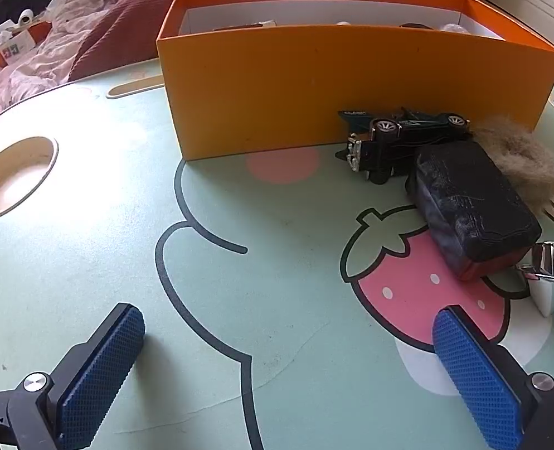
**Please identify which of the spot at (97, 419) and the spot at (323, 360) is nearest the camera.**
The spot at (97, 419) sits closer.

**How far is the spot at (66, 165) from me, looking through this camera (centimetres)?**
17.5 cm, roughly.

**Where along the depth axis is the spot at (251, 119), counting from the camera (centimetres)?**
Roughly 15.7 cm.

